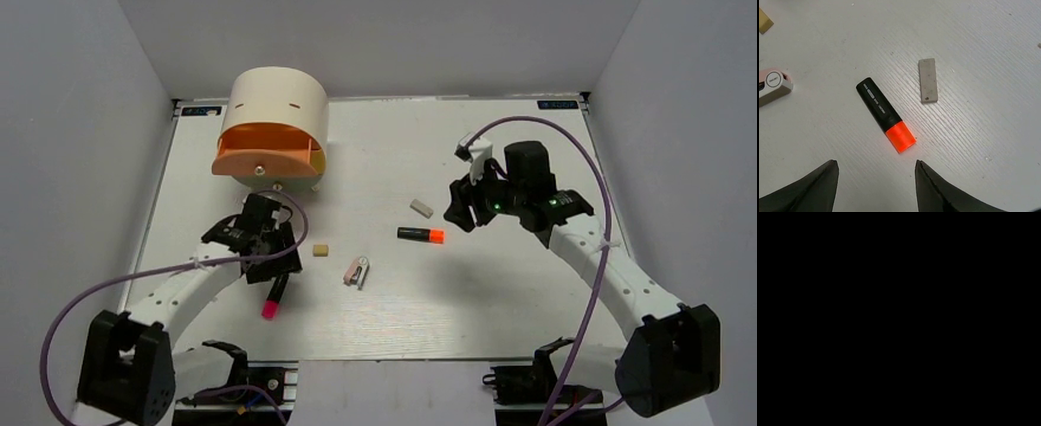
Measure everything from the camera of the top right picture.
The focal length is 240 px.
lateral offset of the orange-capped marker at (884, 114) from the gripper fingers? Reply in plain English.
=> For the orange-capped marker at (884, 114): 0.4 centimeters to the right.
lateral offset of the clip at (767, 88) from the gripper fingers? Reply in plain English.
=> For the clip at (767, 88): 14.8 centimeters to the left.
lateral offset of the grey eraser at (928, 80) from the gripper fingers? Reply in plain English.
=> For the grey eraser at (928, 80): 5.8 centimeters to the right.
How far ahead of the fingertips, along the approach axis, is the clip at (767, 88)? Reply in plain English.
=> 16.1 centimeters along the approach axis.
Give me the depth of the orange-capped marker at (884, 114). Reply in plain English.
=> It's 29.5 centimeters away.
